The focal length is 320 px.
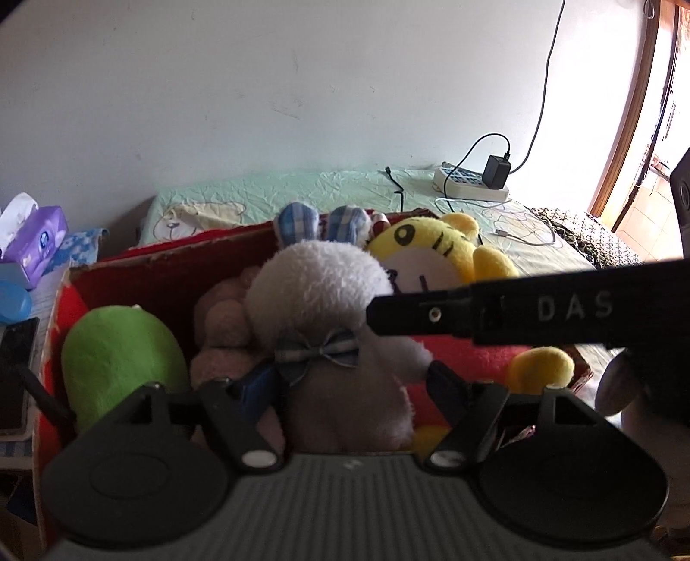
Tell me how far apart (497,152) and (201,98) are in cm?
75.5

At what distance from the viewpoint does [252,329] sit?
0.14 metres

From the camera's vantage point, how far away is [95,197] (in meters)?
0.45

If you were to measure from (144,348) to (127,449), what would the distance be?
3.71 inches

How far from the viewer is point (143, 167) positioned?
466mm

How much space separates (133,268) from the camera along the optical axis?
17.5cm

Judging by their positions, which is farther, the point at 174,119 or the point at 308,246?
the point at 174,119

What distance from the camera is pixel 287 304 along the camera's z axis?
0.14 m

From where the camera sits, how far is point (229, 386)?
0.10 meters

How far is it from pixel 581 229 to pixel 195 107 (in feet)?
4.07

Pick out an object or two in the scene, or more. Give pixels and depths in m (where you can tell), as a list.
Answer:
- green sheet [302, 190]: 0.557 m
- pale wall [302, 86]: 0.502 m
- black adapter [497, 171]: 0.590 m
- power strip [470, 184]: 0.616 m
- white cable [501, 233]
- black cable [547, 71]

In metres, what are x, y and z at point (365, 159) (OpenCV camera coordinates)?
(0.022, -0.276, 0.660)

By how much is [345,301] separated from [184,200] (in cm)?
48.0

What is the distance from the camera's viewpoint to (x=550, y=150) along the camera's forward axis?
0.87 m

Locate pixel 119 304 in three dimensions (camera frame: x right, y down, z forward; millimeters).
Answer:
(-166, 12, 181)

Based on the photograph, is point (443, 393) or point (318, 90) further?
point (318, 90)

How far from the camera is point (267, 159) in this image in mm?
571

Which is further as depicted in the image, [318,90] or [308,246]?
[318,90]
